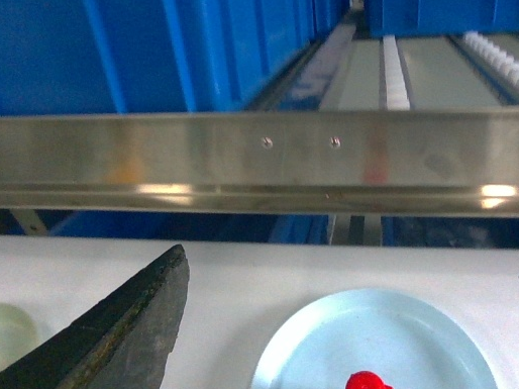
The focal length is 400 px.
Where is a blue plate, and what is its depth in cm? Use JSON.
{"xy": [394, 332], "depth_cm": 35.3}
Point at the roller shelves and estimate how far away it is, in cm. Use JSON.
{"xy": [434, 149], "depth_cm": 33.5}
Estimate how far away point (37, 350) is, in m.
0.07
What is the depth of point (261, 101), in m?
0.41
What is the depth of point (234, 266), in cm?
43.6
